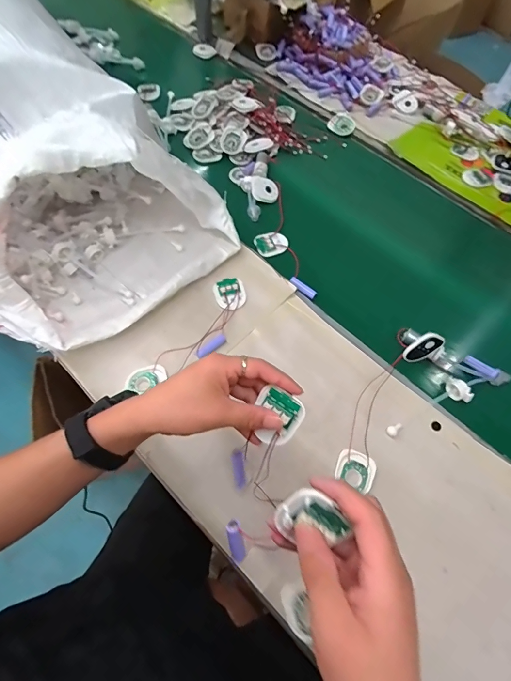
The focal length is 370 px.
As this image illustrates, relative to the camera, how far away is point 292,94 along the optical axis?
35.97 inches

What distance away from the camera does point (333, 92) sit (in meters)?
0.911

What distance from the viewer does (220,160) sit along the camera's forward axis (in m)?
0.805

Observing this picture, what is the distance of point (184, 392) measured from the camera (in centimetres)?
33.6

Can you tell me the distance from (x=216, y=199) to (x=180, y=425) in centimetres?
40.9

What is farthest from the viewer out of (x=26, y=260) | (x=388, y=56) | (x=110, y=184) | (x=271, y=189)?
(x=388, y=56)

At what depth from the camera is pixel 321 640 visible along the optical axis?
223 mm

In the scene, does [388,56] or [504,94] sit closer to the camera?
[504,94]

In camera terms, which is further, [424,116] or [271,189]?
[424,116]

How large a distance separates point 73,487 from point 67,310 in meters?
0.322

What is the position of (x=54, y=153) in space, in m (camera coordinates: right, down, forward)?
(-0.228, -0.211, 0.424)

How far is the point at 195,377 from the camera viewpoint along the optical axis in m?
0.344

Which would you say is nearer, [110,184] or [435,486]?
[435,486]

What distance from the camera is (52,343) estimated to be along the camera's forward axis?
50.4 cm

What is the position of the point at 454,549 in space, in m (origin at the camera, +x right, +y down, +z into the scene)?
(0.243, 0.256, 0.458)

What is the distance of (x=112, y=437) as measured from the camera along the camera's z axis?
0.336m

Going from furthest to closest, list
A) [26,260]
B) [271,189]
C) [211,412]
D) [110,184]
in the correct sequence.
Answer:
[271,189] > [110,184] > [26,260] > [211,412]

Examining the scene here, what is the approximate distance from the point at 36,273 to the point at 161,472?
14.54 inches

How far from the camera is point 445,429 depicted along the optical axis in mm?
524

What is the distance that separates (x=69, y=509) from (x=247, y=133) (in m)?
0.794

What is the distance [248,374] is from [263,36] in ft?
3.523

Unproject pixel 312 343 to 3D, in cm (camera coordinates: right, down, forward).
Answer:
(9.0, 0.5, 59.4)

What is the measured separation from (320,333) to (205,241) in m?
0.260
